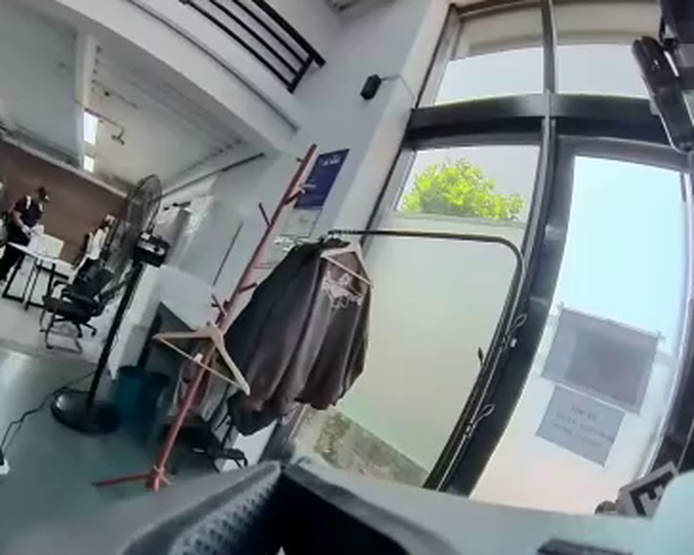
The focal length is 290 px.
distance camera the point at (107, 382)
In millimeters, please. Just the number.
1555
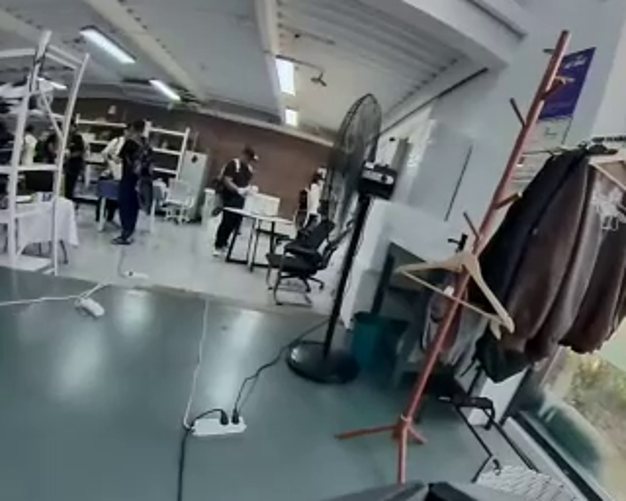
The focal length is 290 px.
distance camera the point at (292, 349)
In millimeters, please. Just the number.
1694
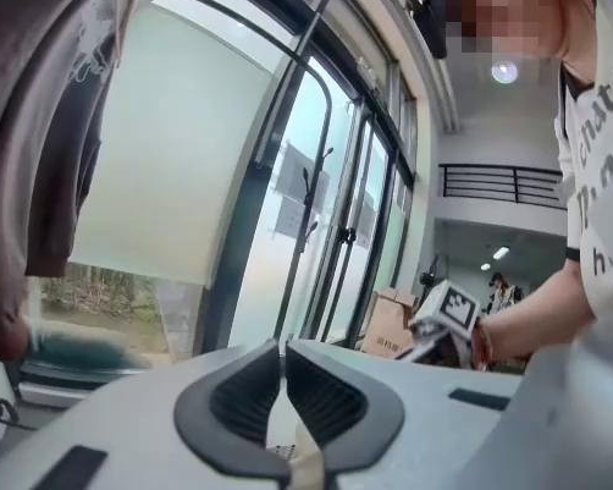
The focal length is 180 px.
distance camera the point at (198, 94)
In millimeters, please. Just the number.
607
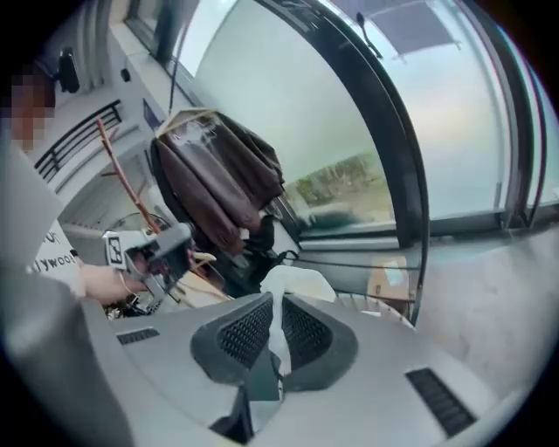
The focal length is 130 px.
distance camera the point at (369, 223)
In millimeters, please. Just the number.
859
